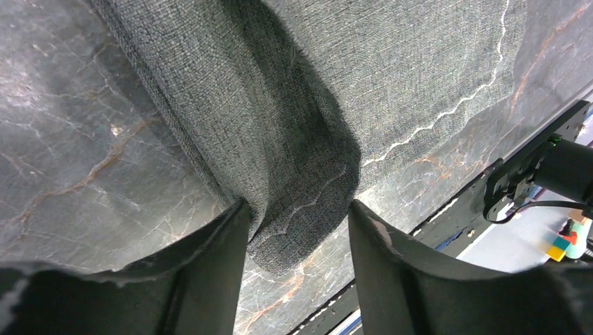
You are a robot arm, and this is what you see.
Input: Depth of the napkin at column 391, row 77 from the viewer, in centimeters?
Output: 18.2 centimeters
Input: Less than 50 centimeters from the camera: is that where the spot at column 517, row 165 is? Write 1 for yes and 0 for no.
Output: 1
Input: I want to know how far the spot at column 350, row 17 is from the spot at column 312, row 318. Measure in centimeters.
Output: 23.5 centimeters
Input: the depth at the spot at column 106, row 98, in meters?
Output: 0.110 meters
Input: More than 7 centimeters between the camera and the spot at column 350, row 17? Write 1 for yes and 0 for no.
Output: 1
